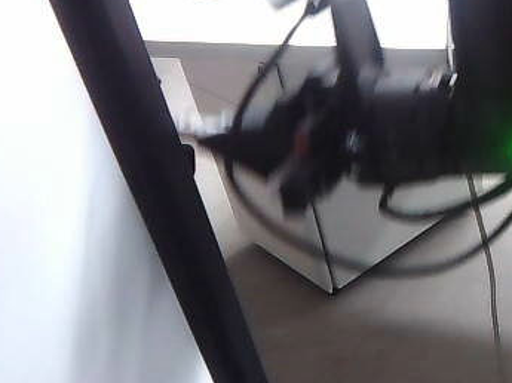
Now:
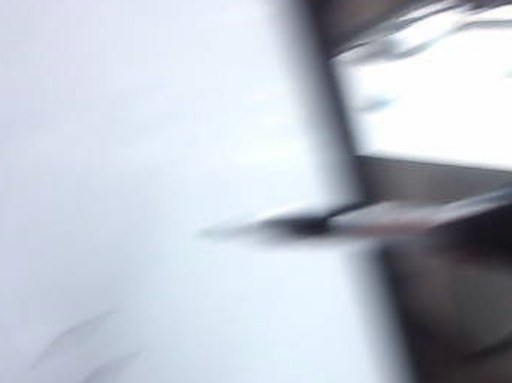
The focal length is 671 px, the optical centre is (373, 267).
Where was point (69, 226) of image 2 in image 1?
out of view
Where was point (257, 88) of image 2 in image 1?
out of view
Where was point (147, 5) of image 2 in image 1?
out of view
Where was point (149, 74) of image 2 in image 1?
out of view
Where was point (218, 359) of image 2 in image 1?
out of view
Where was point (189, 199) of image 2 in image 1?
out of view
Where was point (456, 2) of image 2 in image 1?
out of view
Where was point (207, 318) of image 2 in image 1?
out of view
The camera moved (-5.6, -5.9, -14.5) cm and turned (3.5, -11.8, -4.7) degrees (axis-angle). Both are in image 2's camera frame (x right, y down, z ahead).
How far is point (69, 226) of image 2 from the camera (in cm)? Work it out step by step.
In image 1: out of view, so can't triangulate
Depth by eye ≈ 31.5 cm
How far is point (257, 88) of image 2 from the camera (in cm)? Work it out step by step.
In image 1: out of view, so can't triangulate
Depth by eye ≈ 40.9 cm
